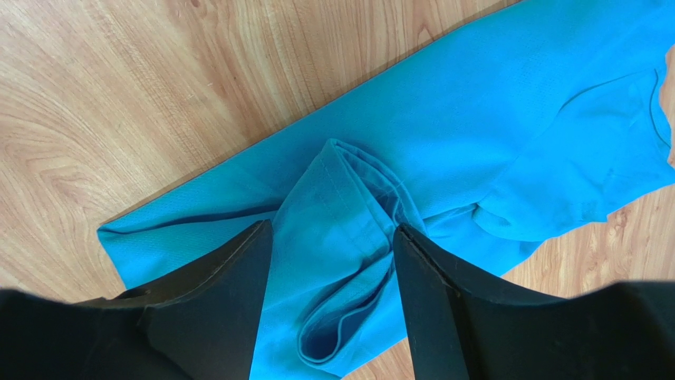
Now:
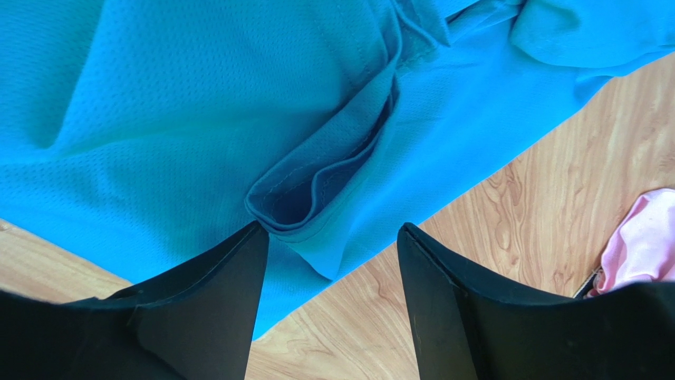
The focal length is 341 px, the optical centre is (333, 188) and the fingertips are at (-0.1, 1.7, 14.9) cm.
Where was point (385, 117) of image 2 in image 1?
[385, 281]
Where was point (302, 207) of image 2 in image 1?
[329, 342]
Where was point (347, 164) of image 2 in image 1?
[362, 311]
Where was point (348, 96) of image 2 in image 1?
[362, 267]
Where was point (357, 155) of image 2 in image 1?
[368, 304]
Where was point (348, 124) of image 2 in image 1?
[359, 287]
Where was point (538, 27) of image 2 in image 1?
[487, 220]
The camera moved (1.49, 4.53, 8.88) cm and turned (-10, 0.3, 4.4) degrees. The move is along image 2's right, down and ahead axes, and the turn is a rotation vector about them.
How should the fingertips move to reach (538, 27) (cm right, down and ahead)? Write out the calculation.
Match in image 1: (487, 220)
Lens distortion: small
With the camera's turn undone = (487, 220) rotated by (10, -0.3, -4.4) degrees = (485, 149)
Shift in y = 149 − 27 = 122 px
Pixels from centre = 149 − 188 = -39 px
Depth = (focal length × move down − pixels from centre × move ahead) ÷ shift = (341 × 4.53 − (-39) × 8.88) ÷ 122 = (1544.73 − (-346.32)) ÷ 122 = 1891.05 ÷ 122 = 15.5 cm
Right of the camera ≈ 9.5 cm
Down from the camera ≈ -7.4 cm
Offset = (right, down, depth) − fingertips = (9.5, -7.4, 15.5) − (-0.1, 1.7, 14.9) = (9.6, -9.1, 0.6) cm
Between the fingers? no
